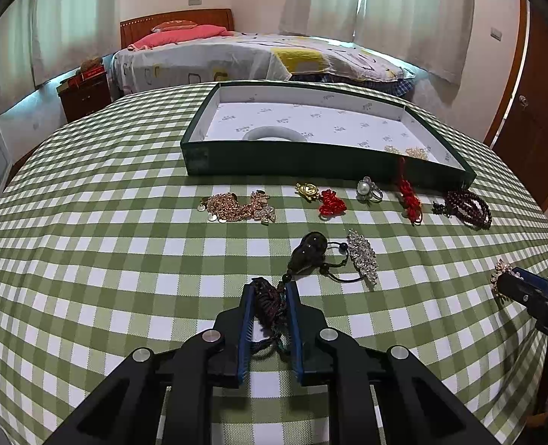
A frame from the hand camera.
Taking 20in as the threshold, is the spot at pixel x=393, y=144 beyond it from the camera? no
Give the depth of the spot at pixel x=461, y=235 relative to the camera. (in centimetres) approx. 17.7cm
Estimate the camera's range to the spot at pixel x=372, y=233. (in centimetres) approx. 16.8cm
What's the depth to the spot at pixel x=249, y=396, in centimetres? approx. 9.0cm
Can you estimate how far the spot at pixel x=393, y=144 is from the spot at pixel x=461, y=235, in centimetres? approx. 16.0cm
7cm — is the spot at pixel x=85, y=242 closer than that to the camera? no
